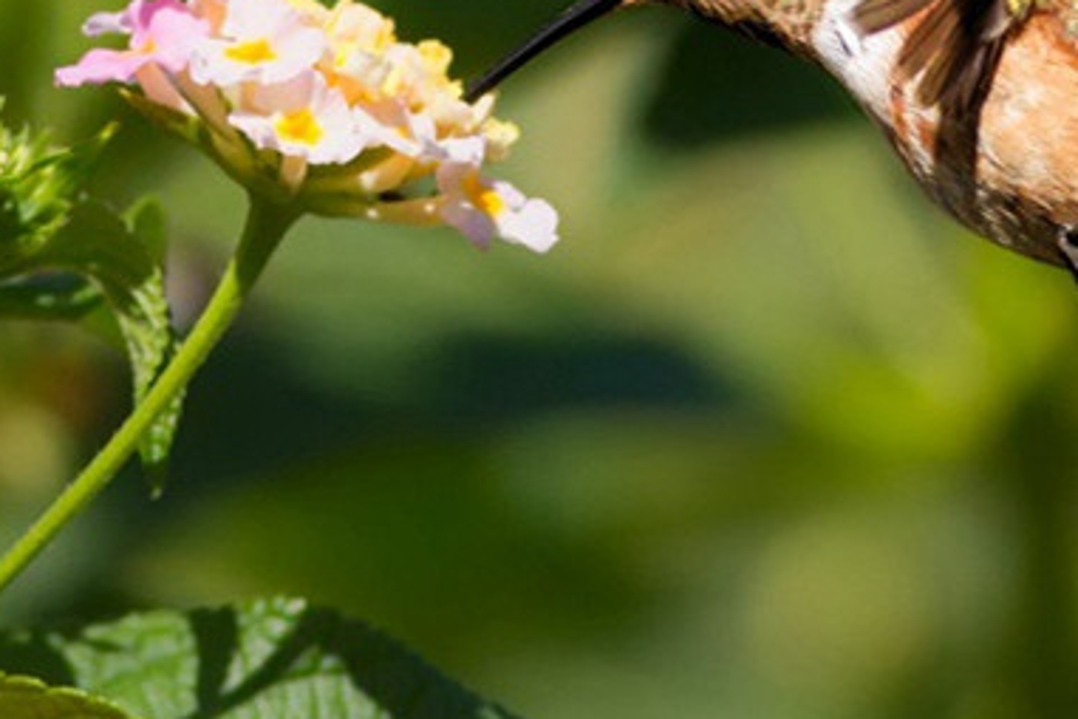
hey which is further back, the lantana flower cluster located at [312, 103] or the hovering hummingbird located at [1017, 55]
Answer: hovering hummingbird
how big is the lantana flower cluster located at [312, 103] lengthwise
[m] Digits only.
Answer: 0.033
